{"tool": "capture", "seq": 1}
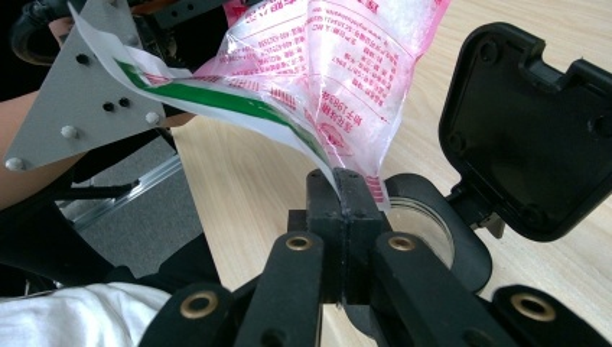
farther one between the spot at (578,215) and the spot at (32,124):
the spot at (32,124)
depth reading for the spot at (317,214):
83 millimeters
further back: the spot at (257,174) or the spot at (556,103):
the spot at (257,174)
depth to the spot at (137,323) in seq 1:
270 millimeters
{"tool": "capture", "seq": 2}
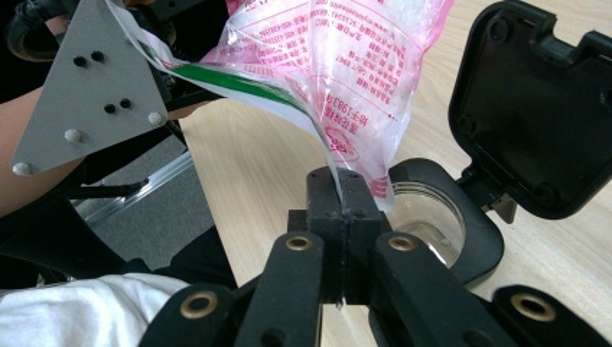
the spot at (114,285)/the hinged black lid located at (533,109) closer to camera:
the hinged black lid located at (533,109)
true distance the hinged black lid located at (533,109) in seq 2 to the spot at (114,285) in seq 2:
348 millimeters
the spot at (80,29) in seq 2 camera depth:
120 millimeters
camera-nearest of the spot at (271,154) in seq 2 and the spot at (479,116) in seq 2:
the spot at (479,116) in seq 2
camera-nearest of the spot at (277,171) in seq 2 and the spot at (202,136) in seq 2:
the spot at (277,171) in seq 2
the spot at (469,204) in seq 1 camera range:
161 millimeters
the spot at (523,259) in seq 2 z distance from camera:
206 millimeters
